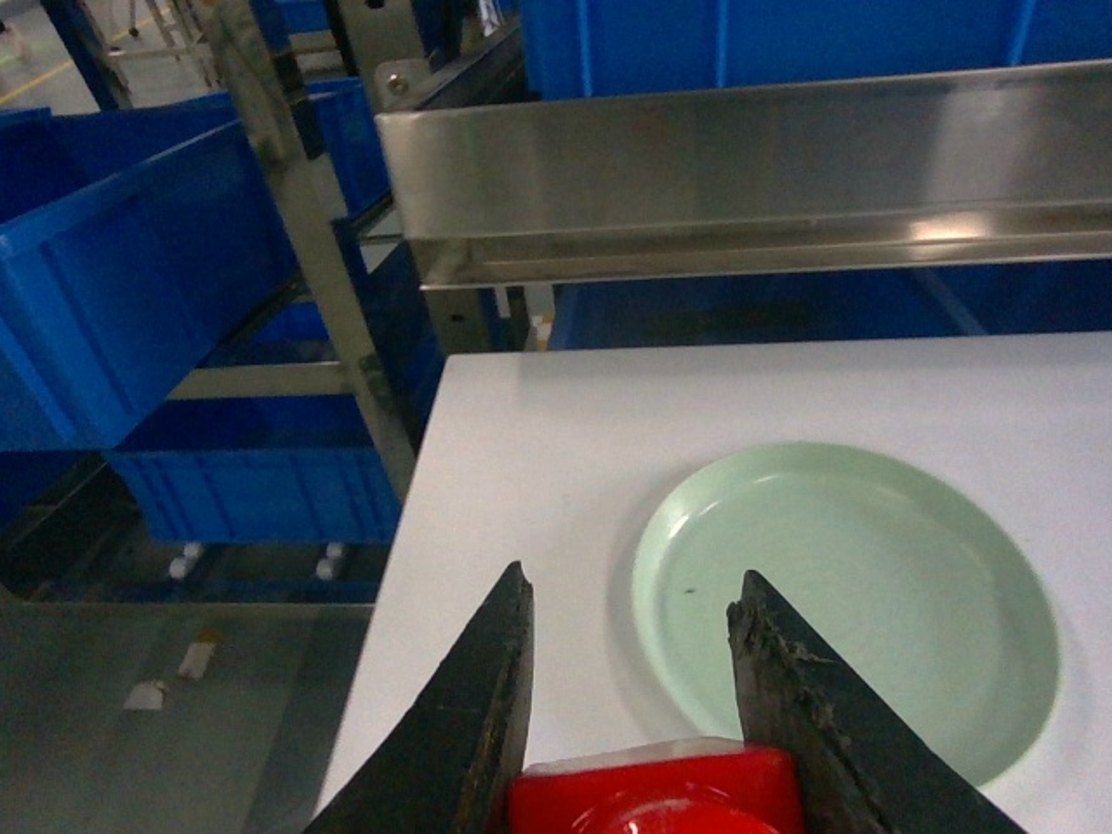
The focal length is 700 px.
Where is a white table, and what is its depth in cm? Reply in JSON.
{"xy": [522, 435], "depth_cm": 43.9}
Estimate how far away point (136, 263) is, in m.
0.563
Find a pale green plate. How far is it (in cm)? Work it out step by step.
Pixel: (852, 600)
Edge pixels: (634, 559), (1056, 645)
Size in pixels = sqrt((1056 - 634)^2 + (645 - 559)^2) = 431 px
True size: about 18.8 cm
Depth = focal length * true size / size in pixels = 700 * 18.8 / 431 = 30.5 cm
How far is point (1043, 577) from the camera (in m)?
0.342
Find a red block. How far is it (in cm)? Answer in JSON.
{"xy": [657, 791], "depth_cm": 7.0}
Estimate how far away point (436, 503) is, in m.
0.406
